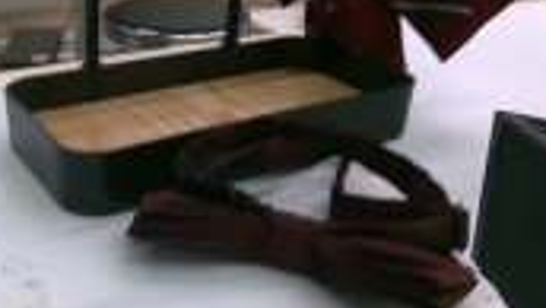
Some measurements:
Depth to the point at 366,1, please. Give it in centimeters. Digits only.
40.7

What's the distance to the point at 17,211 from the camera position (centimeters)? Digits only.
28.0

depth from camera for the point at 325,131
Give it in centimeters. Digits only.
31.6

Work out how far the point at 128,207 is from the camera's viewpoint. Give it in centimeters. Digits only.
28.7

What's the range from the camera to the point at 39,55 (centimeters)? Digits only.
207.6

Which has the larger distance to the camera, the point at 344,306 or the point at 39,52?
point at 39,52

